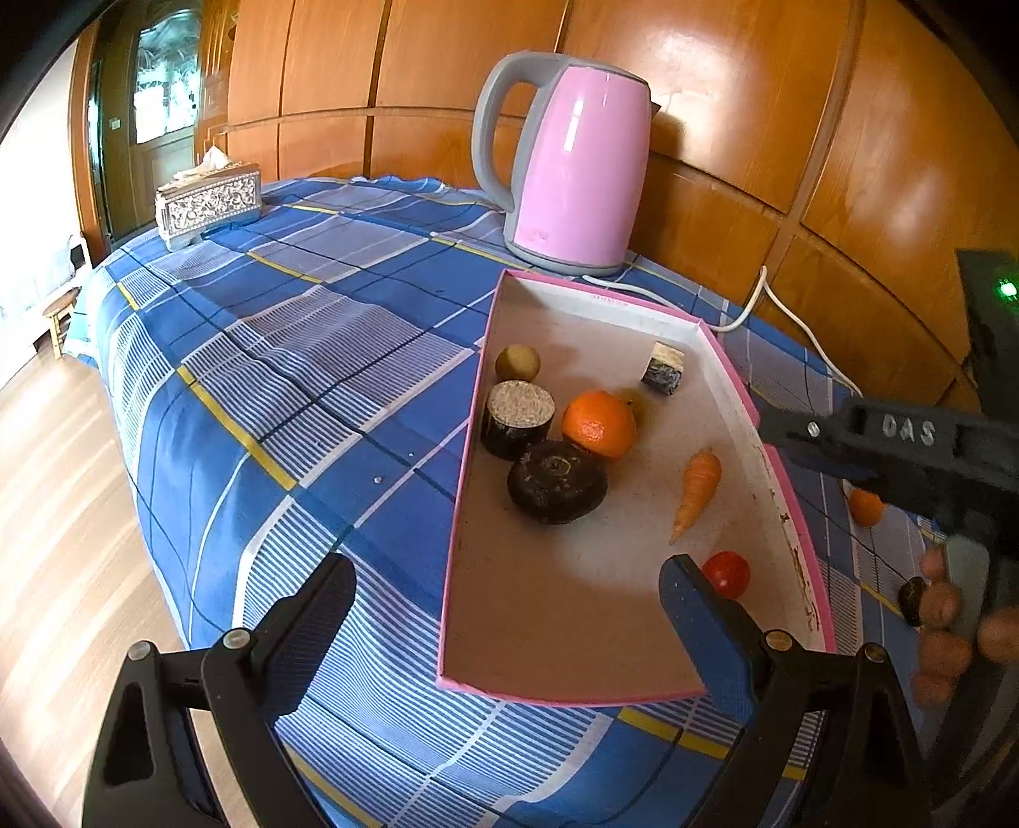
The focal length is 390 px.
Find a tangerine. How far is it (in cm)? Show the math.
Location: (599, 421)
Edges: (569, 405), (635, 440)
Span in pixels = √((635 - 569)² + (440 - 405)²) = 75 px
True span ≈ 3.8 cm
Distance = focal length · true span / span in pixels = 390 · 3.8 / 75 = 19.8 cm
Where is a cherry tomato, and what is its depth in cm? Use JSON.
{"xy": [726, 571], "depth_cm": 15.2}
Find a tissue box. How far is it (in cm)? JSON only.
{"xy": [217, 197], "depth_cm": 35.8}
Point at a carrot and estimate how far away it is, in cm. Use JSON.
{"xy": [702, 476], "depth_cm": 19.6}
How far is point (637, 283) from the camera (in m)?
0.408
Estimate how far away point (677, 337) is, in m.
0.318
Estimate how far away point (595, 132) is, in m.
0.276
